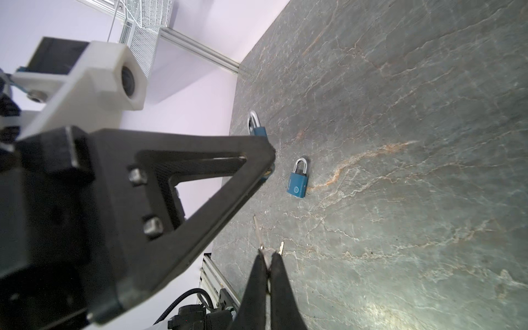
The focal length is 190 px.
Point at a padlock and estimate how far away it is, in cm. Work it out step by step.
Pixel: (297, 183)
Edge pixels: (295, 195), (303, 157)
Apparent size = √((303 − 295)² + (195 − 157)²) = 39 px
True size ≈ 6.6 cm
Depth = focal length × true size ÷ apparent size = 190 × 6.6 ÷ 39 = 32.2 cm
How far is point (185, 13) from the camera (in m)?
0.613
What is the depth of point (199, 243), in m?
0.077
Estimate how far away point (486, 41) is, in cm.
16.1
